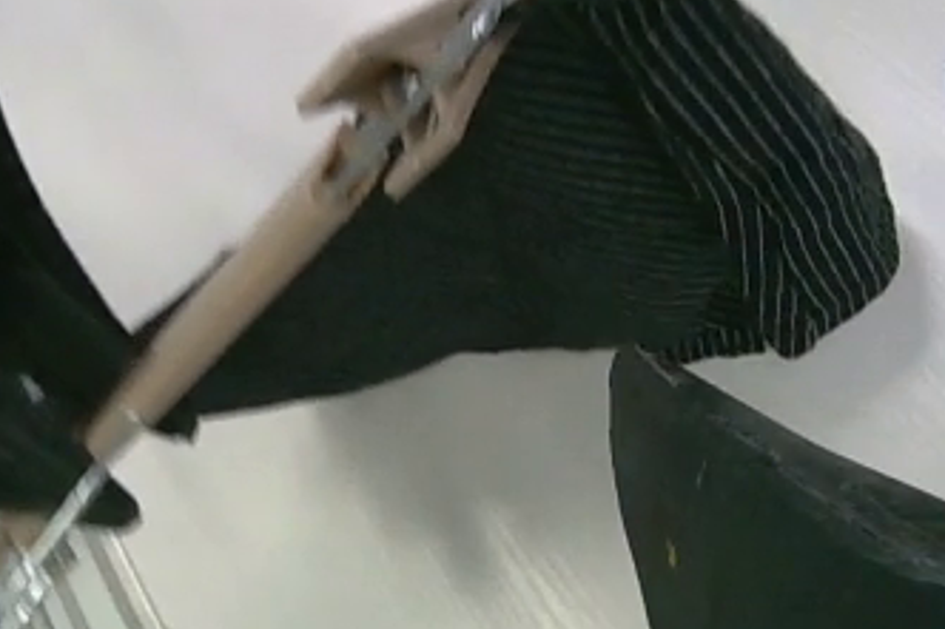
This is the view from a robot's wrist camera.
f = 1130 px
left/right distance from the fingertips to the striped black garment near 744,254
Use mm. 133 mm to the right
Along the gripper's pointing direction, how far is the fingertip plane from the striped black garment near 744,254? Use mm. Approx. 131 mm
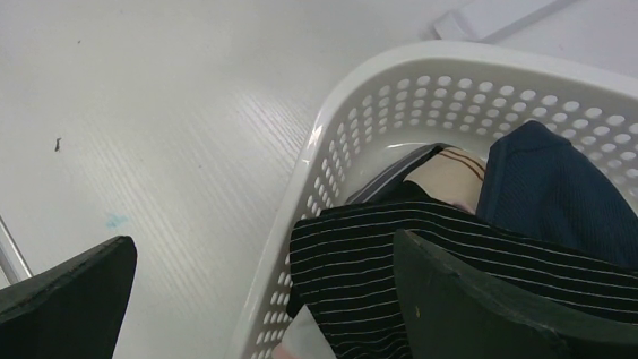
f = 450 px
left/right distance from the fingertips to the white basket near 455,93
Use mm. 113 mm to the right
Along the gripper's pointing direction, how far is the fingertip plane from the white basket? Use mm. Approx. 134 mm
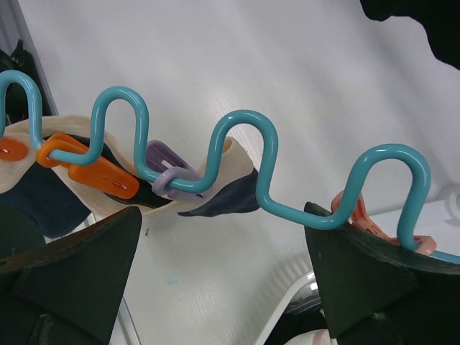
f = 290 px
left/right distance from the fingertips to the orange clip near 103,175
Use mm. 60 mm to the left
Along the gripper's pointing direction, how far is the fingertip plane from the orange clip near 103,175? Use mm. Approx. 11 mm
